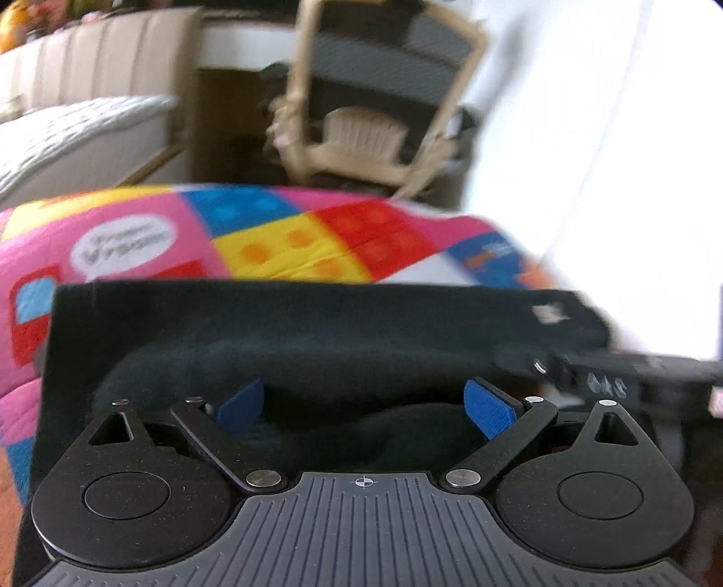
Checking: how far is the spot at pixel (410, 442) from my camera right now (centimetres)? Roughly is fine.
15 centimeters
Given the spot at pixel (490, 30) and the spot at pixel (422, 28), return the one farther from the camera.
The spot at pixel (490, 30)
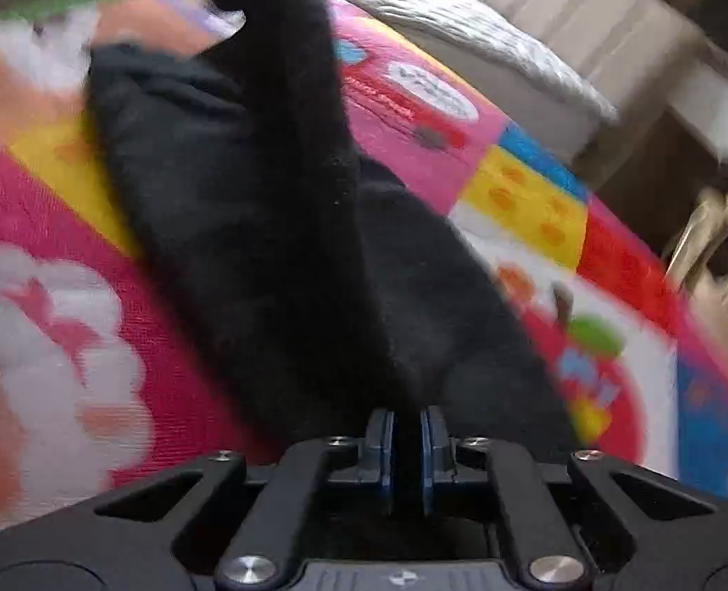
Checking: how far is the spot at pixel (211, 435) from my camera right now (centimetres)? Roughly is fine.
16 centimeters
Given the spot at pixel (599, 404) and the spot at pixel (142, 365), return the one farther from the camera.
The spot at pixel (599, 404)
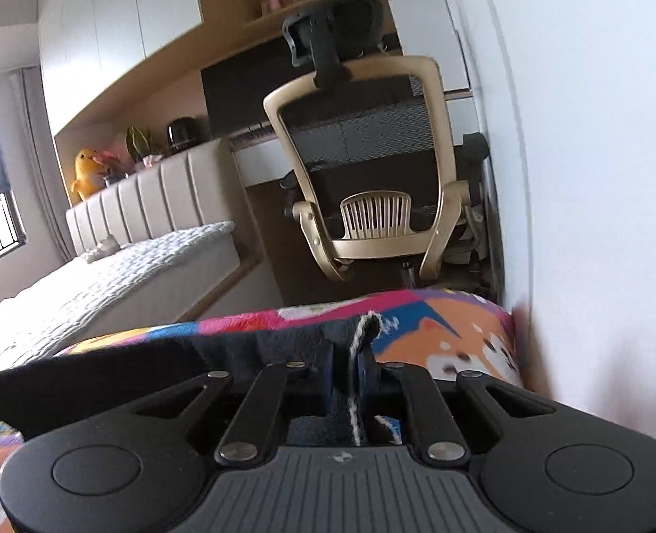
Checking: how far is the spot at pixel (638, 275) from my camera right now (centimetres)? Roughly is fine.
11 centimeters
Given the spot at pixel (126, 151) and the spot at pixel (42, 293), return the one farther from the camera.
The spot at pixel (126, 151)
